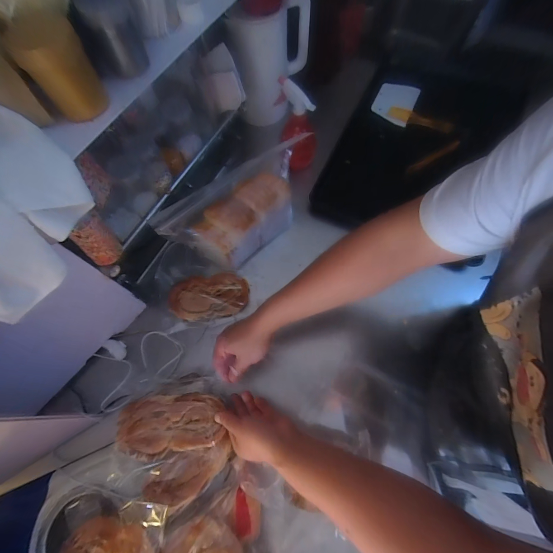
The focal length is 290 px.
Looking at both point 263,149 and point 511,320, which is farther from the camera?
point 263,149

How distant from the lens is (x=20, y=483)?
20.44 inches

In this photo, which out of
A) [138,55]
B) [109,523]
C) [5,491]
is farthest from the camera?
[5,491]

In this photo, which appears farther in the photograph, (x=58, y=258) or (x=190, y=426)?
(x=190, y=426)

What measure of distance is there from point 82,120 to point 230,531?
0.581 m

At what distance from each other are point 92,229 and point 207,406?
33.5 cm

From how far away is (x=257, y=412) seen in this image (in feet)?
1.593

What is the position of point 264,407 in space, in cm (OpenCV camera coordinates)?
(-2.2, 22.4, 49.3)

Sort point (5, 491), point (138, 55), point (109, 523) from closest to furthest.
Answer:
point (138, 55)
point (109, 523)
point (5, 491)

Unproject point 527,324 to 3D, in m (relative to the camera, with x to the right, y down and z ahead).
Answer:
(0.234, 0.045, 0.277)

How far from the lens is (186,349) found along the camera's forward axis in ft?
1.918

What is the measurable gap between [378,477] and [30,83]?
57.9 cm

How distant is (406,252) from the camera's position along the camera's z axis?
0.387 metres

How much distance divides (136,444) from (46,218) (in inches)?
14.29

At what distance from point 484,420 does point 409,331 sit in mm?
259

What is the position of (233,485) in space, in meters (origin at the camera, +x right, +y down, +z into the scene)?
(-0.070, 0.330, 0.452)

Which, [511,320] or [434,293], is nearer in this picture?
[511,320]

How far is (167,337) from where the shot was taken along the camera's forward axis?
0.586 metres

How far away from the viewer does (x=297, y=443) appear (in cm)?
38.8

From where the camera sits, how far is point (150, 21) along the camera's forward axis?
368mm

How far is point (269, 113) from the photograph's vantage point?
0.934m

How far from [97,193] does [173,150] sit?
0.202 m

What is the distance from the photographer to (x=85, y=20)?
0.298 m
